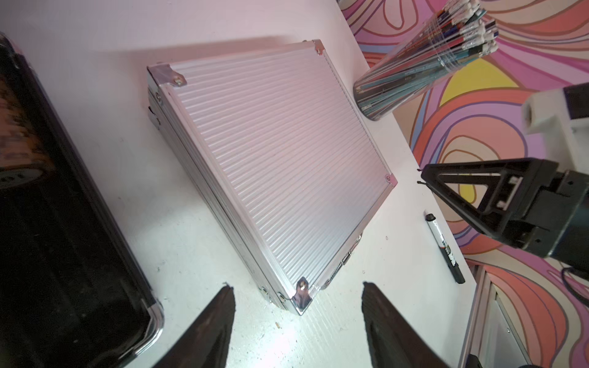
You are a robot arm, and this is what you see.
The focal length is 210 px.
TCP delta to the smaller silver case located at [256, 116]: left by 1 in, up by 2 in, forward by 5 in
